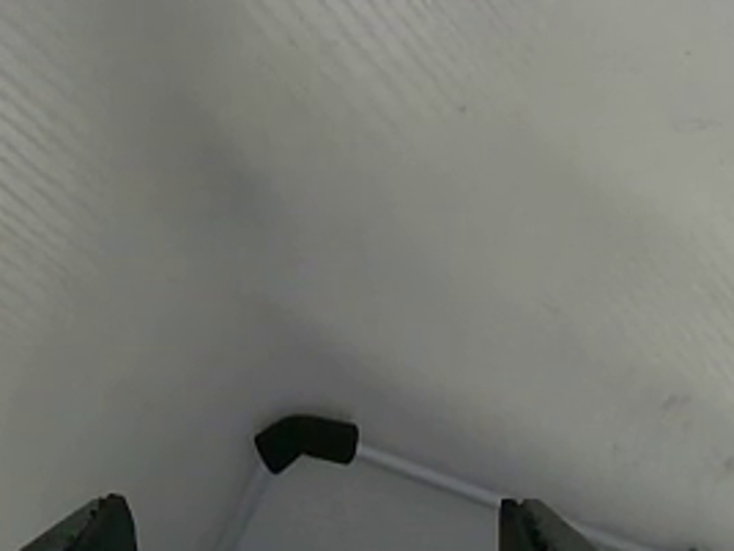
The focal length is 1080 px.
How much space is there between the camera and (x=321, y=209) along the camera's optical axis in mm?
253

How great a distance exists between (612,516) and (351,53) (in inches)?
5.89

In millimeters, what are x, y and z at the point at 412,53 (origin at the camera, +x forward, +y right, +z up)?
(244, 10, 48)

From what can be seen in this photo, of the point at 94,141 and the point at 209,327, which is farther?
the point at 209,327

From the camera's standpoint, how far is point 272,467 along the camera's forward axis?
0.27 m

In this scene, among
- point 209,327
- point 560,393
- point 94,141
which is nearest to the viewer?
point 94,141

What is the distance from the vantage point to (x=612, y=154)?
0.857 ft

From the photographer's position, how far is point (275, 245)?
0.834ft

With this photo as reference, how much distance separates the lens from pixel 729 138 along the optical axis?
0.27 m

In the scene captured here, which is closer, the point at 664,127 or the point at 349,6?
the point at 349,6

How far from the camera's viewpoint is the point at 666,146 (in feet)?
0.86

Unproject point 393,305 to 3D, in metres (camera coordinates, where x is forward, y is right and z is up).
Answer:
(0.265, 0.006, -0.008)

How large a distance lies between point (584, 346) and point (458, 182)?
0.188 ft

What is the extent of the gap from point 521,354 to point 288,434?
0.06 m

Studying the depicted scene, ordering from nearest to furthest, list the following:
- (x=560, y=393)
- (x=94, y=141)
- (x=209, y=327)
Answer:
(x=94, y=141)
(x=209, y=327)
(x=560, y=393)

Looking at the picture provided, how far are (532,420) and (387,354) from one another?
4.6cm

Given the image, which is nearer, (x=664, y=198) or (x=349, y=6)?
(x=349, y=6)

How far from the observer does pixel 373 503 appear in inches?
11.20

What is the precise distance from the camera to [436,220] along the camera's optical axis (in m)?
0.26

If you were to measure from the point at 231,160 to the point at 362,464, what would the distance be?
3.44 inches

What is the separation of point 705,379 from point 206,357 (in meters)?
0.13

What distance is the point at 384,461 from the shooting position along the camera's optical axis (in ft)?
0.92

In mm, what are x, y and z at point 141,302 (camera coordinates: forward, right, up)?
(253, -53, -7)
